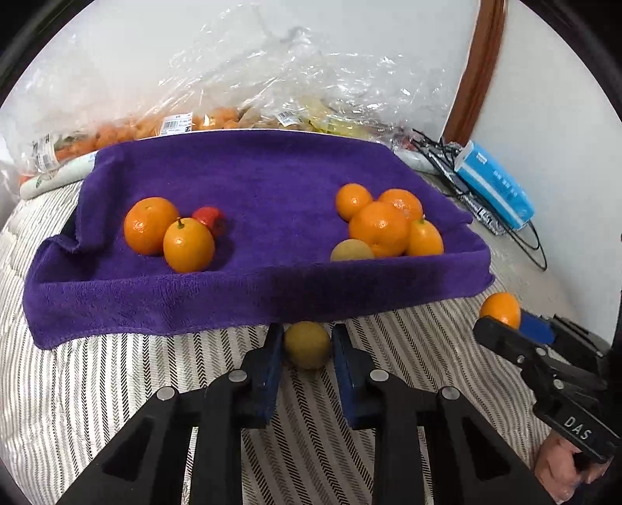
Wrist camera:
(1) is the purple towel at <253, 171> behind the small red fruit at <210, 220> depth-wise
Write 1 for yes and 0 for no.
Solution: 1
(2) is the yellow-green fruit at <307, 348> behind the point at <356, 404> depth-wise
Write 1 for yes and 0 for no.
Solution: 1
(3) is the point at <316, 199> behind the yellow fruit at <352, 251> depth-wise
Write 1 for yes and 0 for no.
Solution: 1
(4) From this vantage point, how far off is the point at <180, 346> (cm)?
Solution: 11.2 cm
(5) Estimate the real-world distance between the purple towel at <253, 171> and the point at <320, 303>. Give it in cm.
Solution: 16.9 cm
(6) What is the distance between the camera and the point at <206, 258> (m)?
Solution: 0.129 m
